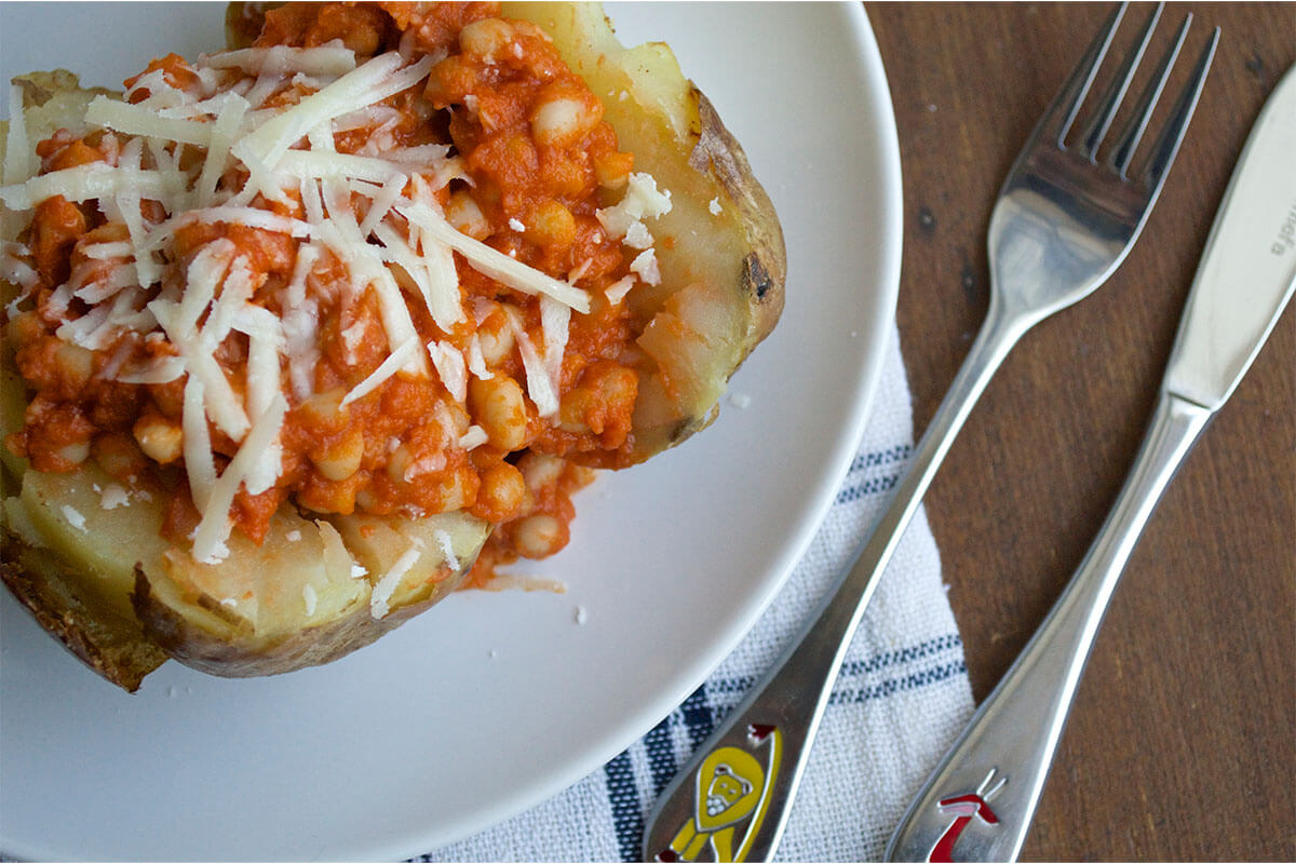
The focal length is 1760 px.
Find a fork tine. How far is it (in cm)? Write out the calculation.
Location: (1147, 103)
Edge pixels: (1115, 169), (1191, 13)
Apparent span = √((1191 - 1115)² + (169 - 13)²) = 174 px
Real span ≈ 3.0 cm
Distance from the camera = focal length × real span / apparent span = 1760 × 3.0 / 174 = 30.3 cm
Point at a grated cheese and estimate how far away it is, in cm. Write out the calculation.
Location: (494, 260)
Edge pixels: (395, 208), (588, 310)
Apparent span = √((588 - 395)² + (310 - 208)²) = 218 px
Real span ≈ 2.9 cm
Distance from the camera = focal length × real span / apparent span = 1760 × 2.9 / 218 = 23.4 cm
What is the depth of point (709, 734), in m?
0.290
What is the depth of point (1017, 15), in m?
0.319
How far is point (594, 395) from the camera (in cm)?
24.4
